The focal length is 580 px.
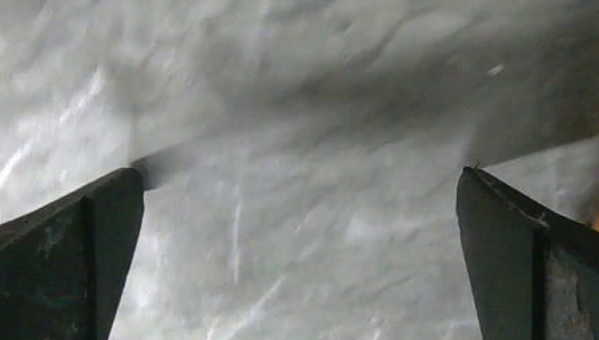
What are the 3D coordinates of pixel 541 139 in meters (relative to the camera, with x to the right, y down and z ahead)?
(0.065, -0.008, 0.152)

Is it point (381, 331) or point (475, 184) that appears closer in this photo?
point (475, 184)

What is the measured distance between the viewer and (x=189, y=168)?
0.505ft

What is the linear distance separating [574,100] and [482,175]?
0.118 feet

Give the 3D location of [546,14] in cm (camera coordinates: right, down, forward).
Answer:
(5.8, -3.7, 13.1)

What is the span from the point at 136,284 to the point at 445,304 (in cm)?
9.6

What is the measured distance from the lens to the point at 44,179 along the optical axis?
154 mm

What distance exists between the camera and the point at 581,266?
8.1cm

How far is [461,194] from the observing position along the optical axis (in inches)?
5.68

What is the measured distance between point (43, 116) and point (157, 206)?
0.124 feet

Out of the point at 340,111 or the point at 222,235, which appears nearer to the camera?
the point at 340,111

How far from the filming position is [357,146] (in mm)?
151

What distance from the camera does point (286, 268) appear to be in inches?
6.94

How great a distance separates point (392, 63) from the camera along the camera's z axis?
5.41 inches

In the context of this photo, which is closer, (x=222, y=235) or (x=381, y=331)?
(x=222, y=235)

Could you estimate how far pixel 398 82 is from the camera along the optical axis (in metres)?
0.141

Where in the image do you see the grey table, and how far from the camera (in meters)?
[278, 62], 0.136 meters

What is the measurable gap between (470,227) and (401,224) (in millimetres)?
34
